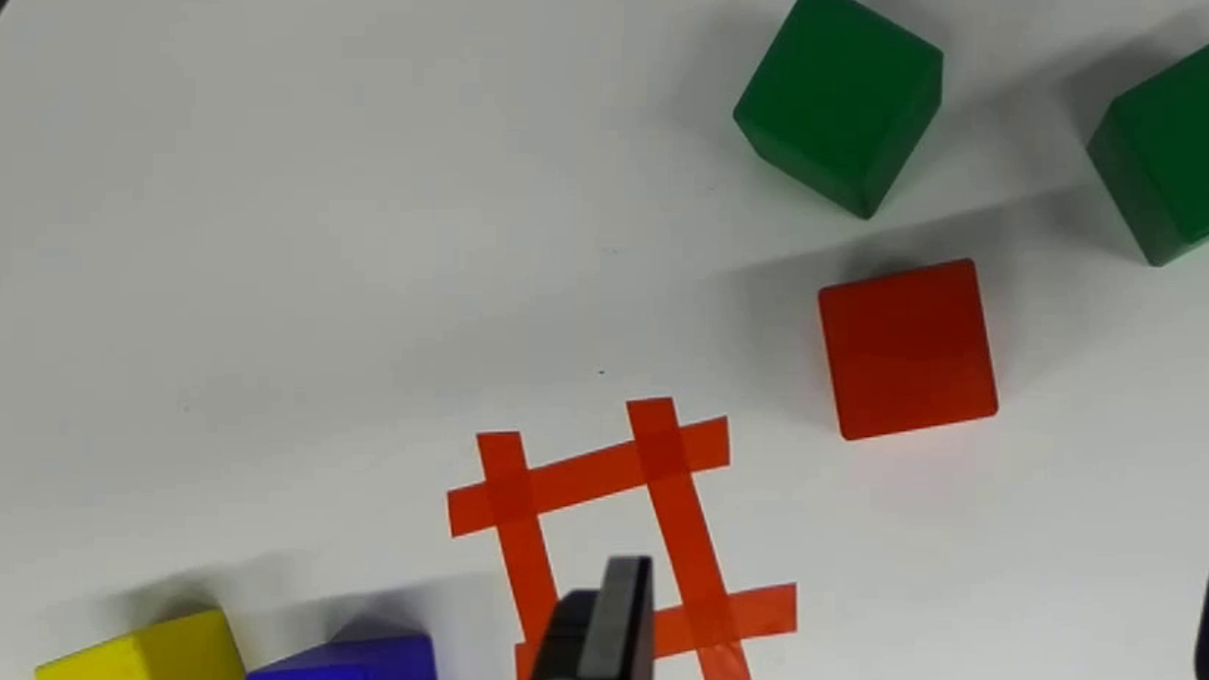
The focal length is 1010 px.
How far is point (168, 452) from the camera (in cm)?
43.0
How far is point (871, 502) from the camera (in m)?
0.37
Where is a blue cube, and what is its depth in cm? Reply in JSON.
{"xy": [352, 679], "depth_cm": 36.3}
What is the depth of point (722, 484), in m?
0.38
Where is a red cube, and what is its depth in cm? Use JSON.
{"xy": [900, 321], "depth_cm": 31.5}
